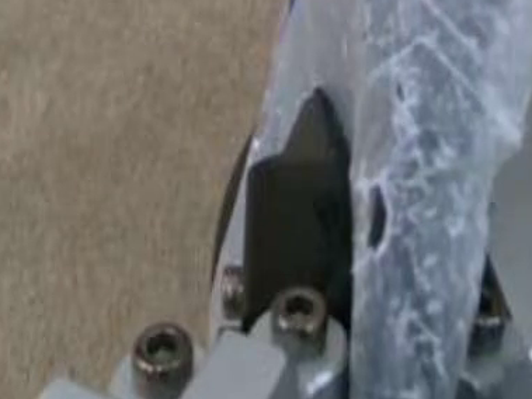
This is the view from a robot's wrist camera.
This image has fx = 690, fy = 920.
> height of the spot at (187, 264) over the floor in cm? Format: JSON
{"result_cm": 0}
